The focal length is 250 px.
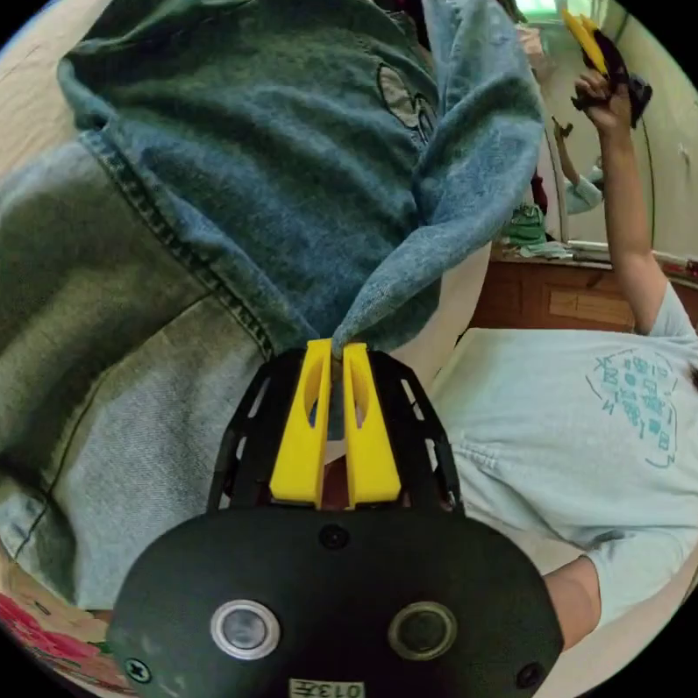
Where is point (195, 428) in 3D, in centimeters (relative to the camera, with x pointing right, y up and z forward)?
(-8.3, -4.3, 11.3)

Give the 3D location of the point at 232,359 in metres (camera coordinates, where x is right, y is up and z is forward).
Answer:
(-0.068, -0.006, 0.133)

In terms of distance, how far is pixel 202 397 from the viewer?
0.12m

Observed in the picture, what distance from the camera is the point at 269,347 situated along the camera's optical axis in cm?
15.1

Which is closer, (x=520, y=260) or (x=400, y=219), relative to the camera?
(x=400, y=219)

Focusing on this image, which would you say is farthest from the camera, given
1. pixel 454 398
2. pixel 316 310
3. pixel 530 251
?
pixel 530 251

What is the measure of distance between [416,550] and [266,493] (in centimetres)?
4.3

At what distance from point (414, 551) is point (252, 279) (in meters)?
0.14

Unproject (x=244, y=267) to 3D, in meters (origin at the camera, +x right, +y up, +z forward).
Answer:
(-0.057, 0.044, 0.122)

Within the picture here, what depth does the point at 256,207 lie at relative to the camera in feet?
0.45

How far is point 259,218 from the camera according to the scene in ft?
0.47

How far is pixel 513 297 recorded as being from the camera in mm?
1330

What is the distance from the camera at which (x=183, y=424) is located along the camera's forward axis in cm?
10.9

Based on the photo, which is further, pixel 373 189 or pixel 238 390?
pixel 373 189

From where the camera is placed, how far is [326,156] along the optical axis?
6.90 inches

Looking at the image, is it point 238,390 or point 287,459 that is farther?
point 238,390

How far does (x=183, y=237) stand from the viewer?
0.09m

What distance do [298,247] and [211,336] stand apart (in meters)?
0.09

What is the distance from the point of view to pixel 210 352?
4.93 inches

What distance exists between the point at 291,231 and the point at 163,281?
10.0cm

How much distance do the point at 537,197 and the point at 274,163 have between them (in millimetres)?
1297

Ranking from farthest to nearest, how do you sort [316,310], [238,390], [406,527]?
1. [316,310]
2. [238,390]
3. [406,527]

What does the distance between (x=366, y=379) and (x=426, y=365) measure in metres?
0.30
